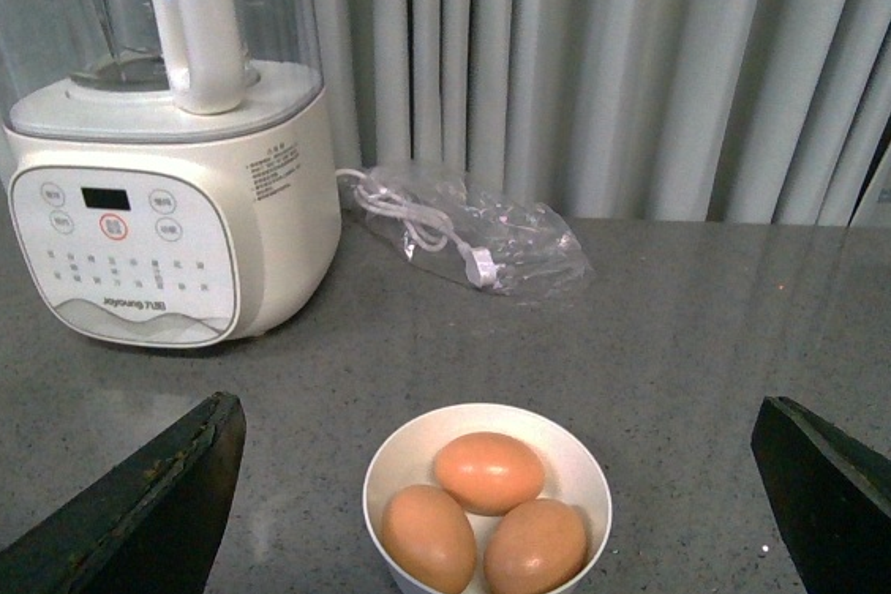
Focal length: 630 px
| the white bowl at (403, 580) left-right relation to gripper | left |
| TCP vertical move in camera frame for the white bowl at (403, 580) | down |
| approach-axis distance from fingertips to the white bowl at (403, 580) (mm) | 93 |
